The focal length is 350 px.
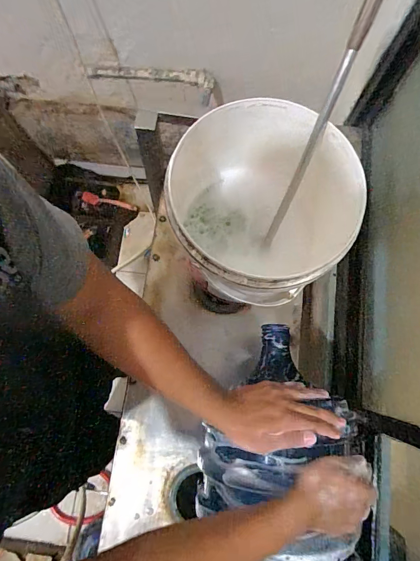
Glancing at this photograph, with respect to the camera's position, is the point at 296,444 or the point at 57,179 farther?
the point at 57,179

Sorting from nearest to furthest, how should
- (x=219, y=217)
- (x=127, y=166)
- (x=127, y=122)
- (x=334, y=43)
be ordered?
(x=219, y=217), (x=334, y=43), (x=127, y=122), (x=127, y=166)

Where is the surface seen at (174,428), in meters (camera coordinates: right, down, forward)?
(-0.074, 0.310, 0.730)

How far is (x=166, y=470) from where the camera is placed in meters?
0.707

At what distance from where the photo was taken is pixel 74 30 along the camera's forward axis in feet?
2.989

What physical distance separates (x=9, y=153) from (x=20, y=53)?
0.496 metres

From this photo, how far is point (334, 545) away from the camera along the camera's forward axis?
0.460 metres

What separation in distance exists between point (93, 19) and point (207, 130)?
1.870 feet

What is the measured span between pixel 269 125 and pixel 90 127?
0.894 m

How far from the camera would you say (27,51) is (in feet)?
3.299

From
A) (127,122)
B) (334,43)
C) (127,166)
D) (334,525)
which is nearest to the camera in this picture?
(334,525)

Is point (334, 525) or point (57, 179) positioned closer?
point (334, 525)

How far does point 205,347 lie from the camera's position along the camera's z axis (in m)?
0.767

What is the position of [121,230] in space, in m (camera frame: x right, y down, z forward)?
(-0.405, -0.229, 1.578)

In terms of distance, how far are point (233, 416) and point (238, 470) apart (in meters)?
0.088

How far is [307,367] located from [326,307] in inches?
5.67

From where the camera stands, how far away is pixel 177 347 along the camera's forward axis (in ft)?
1.560

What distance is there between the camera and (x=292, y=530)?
40.7 cm

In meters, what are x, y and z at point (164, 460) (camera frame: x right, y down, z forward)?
(-0.094, 0.371, 0.714)

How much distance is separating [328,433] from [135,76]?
41.59 inches

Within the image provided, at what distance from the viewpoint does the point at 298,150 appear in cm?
69.8

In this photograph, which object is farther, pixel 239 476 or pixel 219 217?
pixel 219 217

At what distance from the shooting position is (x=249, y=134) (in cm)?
62.1
